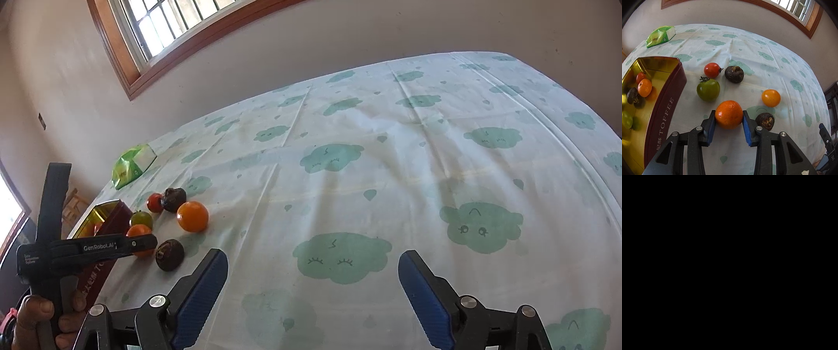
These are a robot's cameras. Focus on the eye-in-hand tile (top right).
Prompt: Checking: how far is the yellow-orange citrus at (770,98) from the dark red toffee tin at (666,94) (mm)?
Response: 165 millimetres

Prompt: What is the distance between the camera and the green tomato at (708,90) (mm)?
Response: 118 millimetres

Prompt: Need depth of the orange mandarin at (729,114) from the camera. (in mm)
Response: 94 millimetres

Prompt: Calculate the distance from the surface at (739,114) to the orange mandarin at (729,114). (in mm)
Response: 15 millimetres

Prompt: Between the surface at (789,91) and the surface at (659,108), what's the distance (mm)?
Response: 282 millimetres

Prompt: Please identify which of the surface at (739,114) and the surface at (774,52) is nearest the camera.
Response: the surface at (739,114)

